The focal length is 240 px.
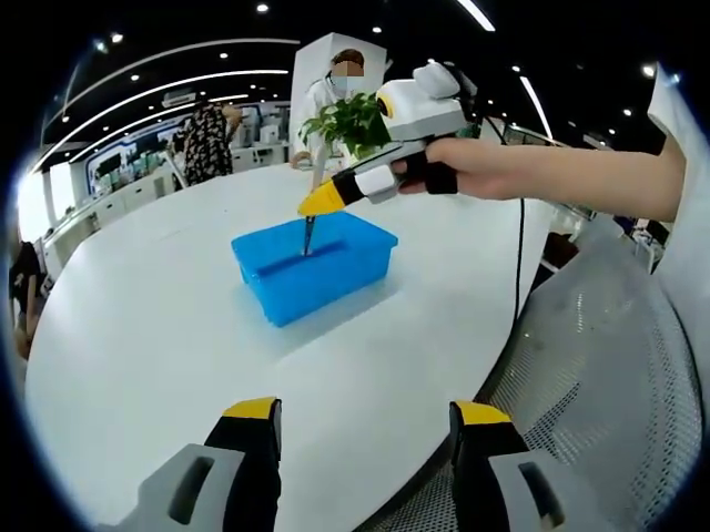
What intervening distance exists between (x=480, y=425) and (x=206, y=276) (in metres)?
0.345

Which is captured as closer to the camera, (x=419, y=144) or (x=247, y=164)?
(x=419, y=144)

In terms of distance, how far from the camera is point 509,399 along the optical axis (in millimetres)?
180

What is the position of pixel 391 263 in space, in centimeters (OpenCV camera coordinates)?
(3.3, -3.7, 33.2)

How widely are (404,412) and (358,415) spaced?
0.036 metres

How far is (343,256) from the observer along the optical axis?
22.9 centimetres

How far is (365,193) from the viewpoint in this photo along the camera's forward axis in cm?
19.2

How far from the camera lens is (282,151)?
10.003 ft

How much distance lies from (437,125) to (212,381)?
0.298 meters

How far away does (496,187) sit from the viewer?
0.178m

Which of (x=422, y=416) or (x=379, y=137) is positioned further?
(x=379, y=137)

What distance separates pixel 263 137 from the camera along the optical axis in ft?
8.496

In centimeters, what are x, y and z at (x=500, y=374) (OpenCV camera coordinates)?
(14.1, 9.0, 20.8)

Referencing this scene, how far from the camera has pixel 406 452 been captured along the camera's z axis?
138 millimetres

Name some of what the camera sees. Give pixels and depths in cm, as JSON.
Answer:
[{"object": "tweezers", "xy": [307, 233], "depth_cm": 23.6}, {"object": "container", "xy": [333, 277], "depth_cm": 23.5}]

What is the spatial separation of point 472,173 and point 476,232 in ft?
1.072

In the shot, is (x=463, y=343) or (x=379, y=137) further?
(x=379, y=137)

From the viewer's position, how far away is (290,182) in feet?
2.232
